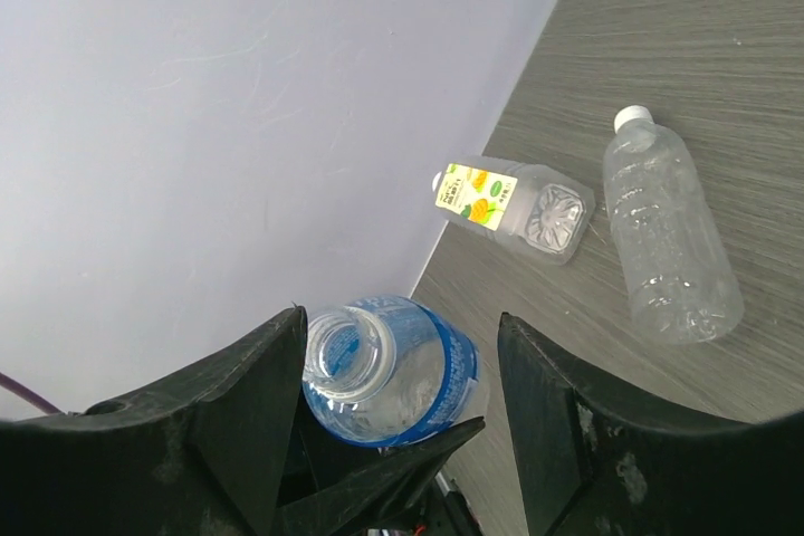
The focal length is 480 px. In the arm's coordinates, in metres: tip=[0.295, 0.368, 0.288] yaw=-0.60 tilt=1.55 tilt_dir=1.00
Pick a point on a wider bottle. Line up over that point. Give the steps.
Wider bottle: at (391, 388)
Spot straight below the gripper: (802, 462)
Offset right in the image ≈ -0.037 m
Offset up in the image ≈ -0.003 m
Image right, in the arm's axes = (cos(yaw), sin(yaw)) = (cos(-0.60), sin(-0.60)) = (0.825, -0.565)
Image up, in the arm's axes = (-sin(yaw), cos(yaw)) = (0.565, 0.825)
Move = offset right · image right + offset up · image up = -0.037 · (0.825, -0.565) + (-0.003) · (0.565, 0.825) = (-0.032, 0.018) m
Target = tip + move = (0.295, 0.368) + (-0.032, 0.018) = (0.263, 0.386) m
Distance to move = √((-0.032)² + 0.018²) = 0.037 m
Lined up to begin with (within 0.02 m)? 0.037 ≥ 0.02, so no
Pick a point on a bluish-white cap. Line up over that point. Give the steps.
Bluish-white cap: at (634, 112)
Spot straight below the gripper: (802, 462)
Offset right in the image ≈ 0.014 m (measured parallel to the ground, though from here the point appears left of the landing spot)
Offset up in the image ≈ 0.274 m
Image right, in the arm's axes = (cos(yaw), sin(yaw)) = (cos(-0.60), sin(-0.60)) = (0.825, -0.565)
Image up, in the arm's axes = (-sin(yaw), cos(yaw)) = (0.565, 0.825)
Move = offset right · image right + offset up · image up = 0.014 · (0.825, -0.565) + 0.274 · (0.565, 0.825) = (0.166, 0.218) m
Target = tip + move = (0.295, 0.368) + (0.166, 0.218) = (0.461, 0.586) m
Distance to move = √(0.166² + 0.218²) = 0.274 m
Lined up to begin with (within 0.02 m)? 0.274 ≥ 0.02, so no
